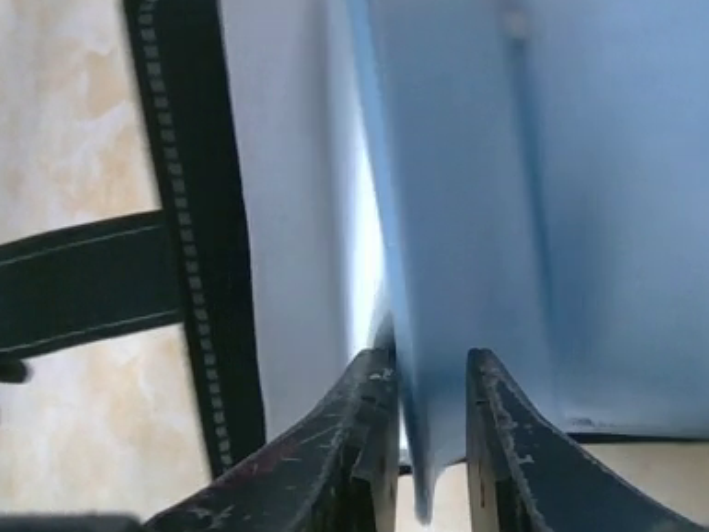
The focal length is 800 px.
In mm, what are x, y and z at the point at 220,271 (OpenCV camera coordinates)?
(-22, 1, 136)

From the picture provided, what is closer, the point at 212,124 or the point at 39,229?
the point at 212,124

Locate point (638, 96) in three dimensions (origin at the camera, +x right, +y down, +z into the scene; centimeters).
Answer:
(5.3, -3.2, 14.4)

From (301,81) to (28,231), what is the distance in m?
0.292

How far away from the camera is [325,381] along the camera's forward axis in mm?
143

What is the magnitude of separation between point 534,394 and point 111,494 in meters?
0.220

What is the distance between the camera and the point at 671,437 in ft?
0.471

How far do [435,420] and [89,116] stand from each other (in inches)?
10.32

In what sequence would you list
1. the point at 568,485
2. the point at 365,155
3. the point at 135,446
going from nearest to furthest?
the point at 568,485
the point at 365,155
the point at 135,446

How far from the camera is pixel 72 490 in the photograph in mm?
344

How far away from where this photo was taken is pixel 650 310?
14.1cm

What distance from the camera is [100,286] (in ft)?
0.449

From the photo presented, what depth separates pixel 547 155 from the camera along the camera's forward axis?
0.157 metres

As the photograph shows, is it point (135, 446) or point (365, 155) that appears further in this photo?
point (135, 446)

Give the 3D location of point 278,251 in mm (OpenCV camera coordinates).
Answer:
(-12, -3, 137)

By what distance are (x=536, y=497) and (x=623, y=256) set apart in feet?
0.256

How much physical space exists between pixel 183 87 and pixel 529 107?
0.069 metres

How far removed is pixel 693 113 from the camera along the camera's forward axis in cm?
13.6

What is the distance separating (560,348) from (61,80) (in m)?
0.290

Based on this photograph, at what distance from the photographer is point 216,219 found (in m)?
0.135

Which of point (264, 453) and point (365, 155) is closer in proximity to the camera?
point (264, 453)

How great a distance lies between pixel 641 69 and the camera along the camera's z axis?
14.4 centimetres

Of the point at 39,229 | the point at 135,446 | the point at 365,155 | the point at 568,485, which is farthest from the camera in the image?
the point at 39,229
